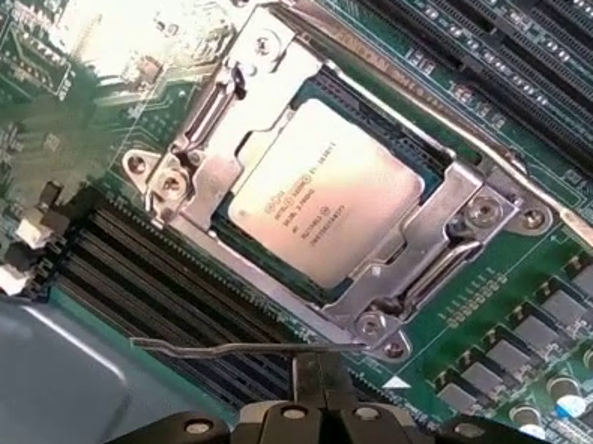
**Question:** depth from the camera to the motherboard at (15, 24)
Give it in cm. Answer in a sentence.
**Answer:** From where the picture was taken, the motherboard at (15, 24) is about 16.0 cm away.

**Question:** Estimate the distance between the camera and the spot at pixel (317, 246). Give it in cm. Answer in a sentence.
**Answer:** The estimated depth of the spot at pixel (317, 246) from the camera is 16.2 cm.

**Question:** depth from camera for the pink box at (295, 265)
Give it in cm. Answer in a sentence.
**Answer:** This image doesn't seem to have a pink box in it.

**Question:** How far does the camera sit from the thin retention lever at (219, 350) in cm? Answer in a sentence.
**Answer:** The distance between the lens and the thin retention lever at (219, 350) is 18.6 cm.

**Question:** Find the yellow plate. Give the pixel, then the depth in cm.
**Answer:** I can't answer that: there isn't a yellow plate in the photo.

